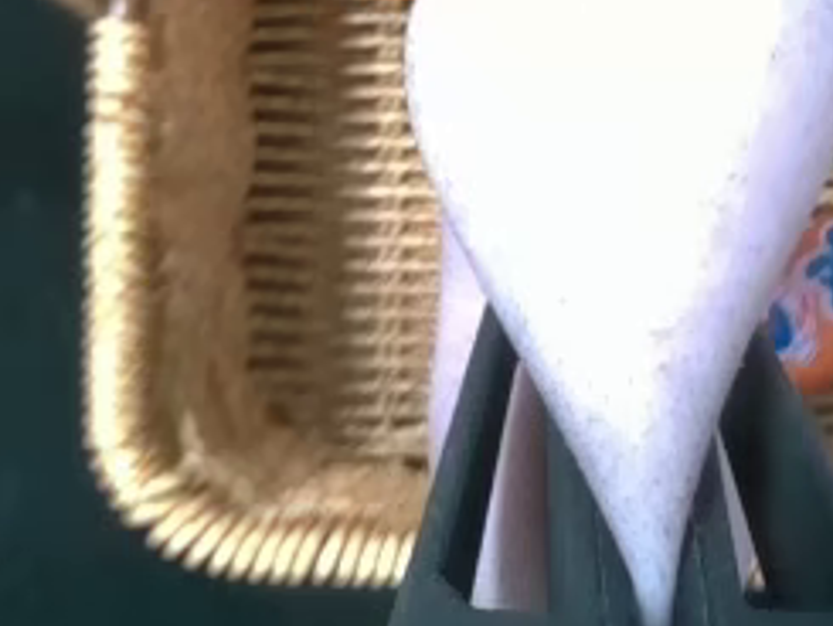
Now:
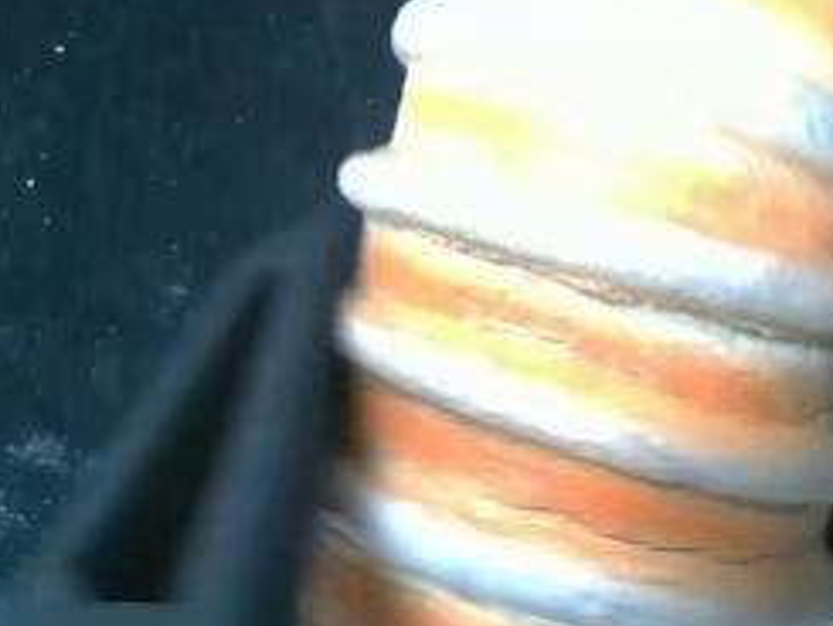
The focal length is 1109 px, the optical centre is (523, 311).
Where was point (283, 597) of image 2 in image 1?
on the gripper
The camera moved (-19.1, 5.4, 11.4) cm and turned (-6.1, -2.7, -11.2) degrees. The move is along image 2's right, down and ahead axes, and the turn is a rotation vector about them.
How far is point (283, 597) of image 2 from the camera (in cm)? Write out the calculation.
Match in image 1: it moves with the camera, so can't triangulate
Estimated depth ≈ 9.5 cm
